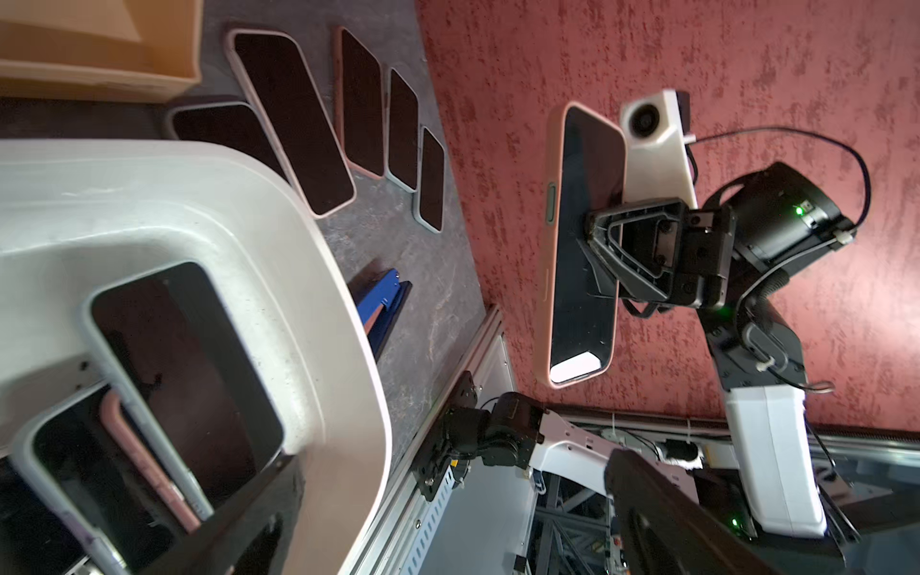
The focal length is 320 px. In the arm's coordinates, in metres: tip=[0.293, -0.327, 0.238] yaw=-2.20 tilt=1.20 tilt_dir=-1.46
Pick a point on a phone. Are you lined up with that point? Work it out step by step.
Phone: pixel (586, 142)
Spot straight below the gripper: (165, 417)
Error right in the picture ≈ 0.087 m
Error up in the picture ≈ 0.142 m
Picture right, in the arm's axes = (cos(yaw), sin(yaw)) = (cos(-2.20), sin(-2.20)) = (-0.589, -0.808)
Picture up, in the arm's axes = (-sin(yaw), cos(yaw)) = (0.808, -0.589)
Move = error right × picture right + error up × picture up = 0.087 × (-0.589, -0.808) + 0.142 × (0.808, -0.589) = (0.063, -0.154) m
New position = tip + move = (0.293, -0.327) + (0.063, -0.154) = (0.356, -0.481) m
Length of the move = √(0.063² + (-0.154)²) = 0.166 m
Lined up (within 0.02 m)? 0.166 ≥ 0.02, so no
